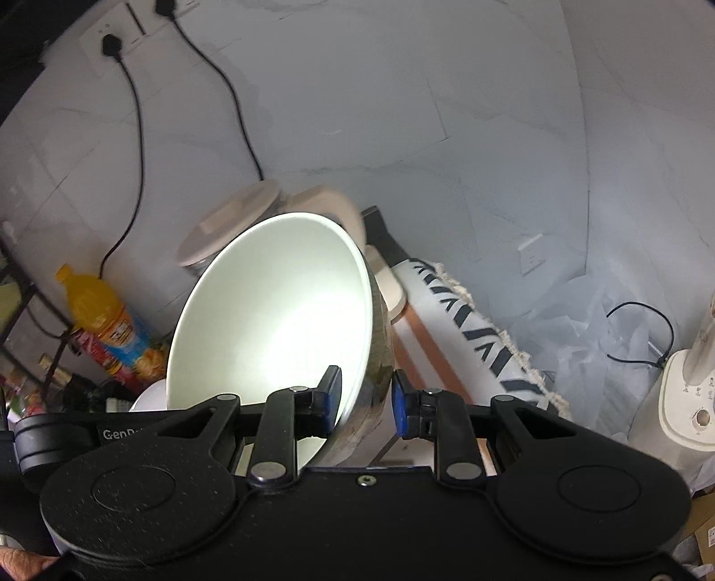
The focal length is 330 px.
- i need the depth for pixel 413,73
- Somewhere near 16.8 inches.
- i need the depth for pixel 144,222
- Somewhere near 16.4 inches.
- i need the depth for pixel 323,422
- Somewhere near 3.8 inches.
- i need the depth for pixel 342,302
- Somewhere near 7.2 inches.
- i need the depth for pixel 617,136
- Somewhere near 19.7 inches.
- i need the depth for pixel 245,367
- Somewhere near 7.6 inches.
